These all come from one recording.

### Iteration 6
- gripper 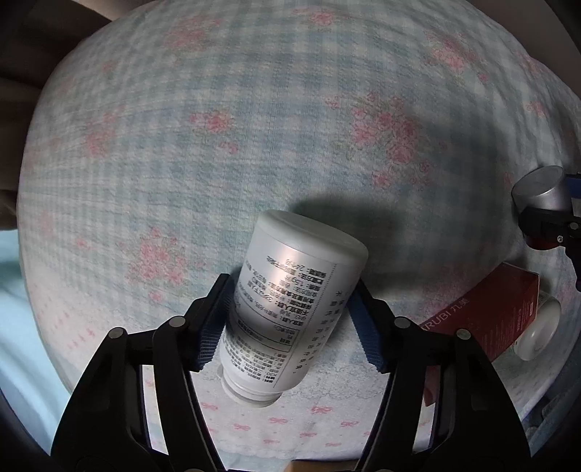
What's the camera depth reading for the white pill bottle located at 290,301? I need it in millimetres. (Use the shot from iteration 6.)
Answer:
73 mm or so.
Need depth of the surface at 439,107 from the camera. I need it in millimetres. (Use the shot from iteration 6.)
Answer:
99 mm.

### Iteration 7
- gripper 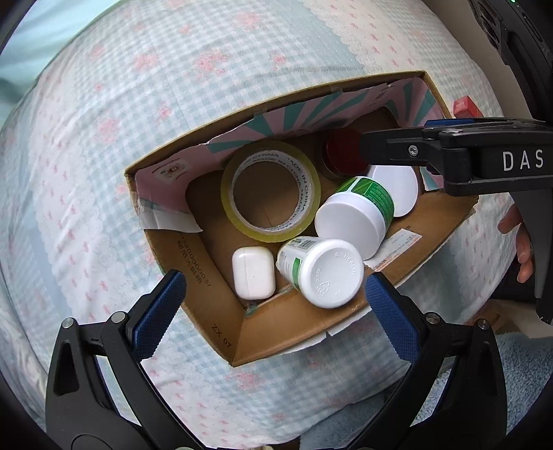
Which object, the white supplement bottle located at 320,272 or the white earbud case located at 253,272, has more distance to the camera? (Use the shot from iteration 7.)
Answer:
The white earbud case is the more distant one.
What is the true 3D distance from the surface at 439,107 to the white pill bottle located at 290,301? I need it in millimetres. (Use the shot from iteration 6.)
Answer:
I'd say 134 mm.

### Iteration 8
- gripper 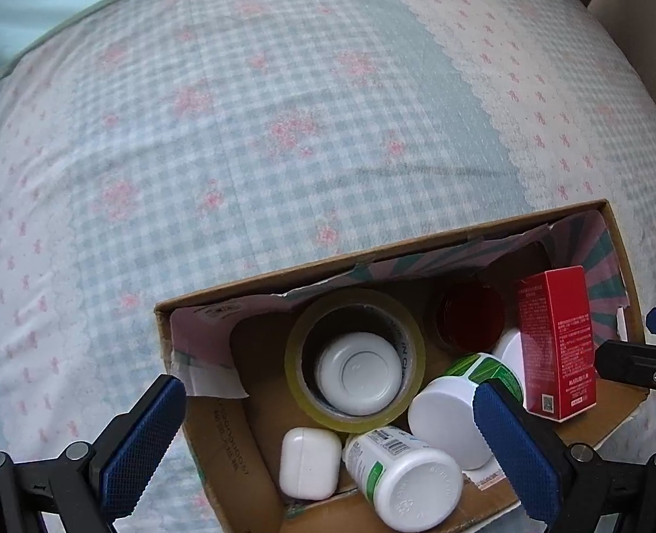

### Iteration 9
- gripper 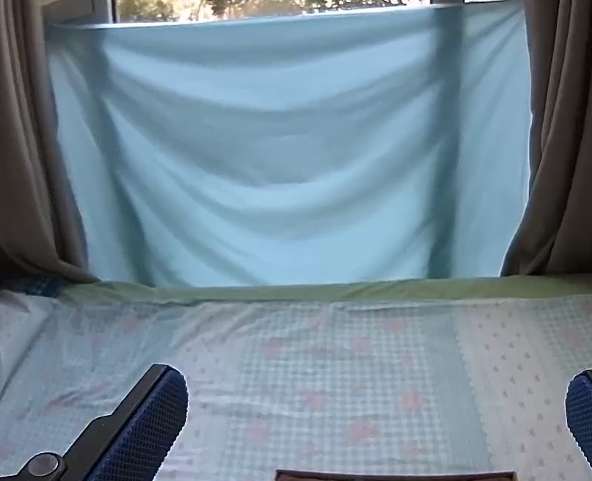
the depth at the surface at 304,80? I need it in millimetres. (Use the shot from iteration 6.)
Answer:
105 mm from the camera.
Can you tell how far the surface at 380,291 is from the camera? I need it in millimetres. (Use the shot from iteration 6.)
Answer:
Around 116 mm.
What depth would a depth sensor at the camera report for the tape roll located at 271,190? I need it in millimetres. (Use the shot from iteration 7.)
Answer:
Maybe 233 mm.
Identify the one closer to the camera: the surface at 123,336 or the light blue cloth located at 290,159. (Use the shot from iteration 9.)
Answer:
It looks like the surface at 123,336 is nearer.
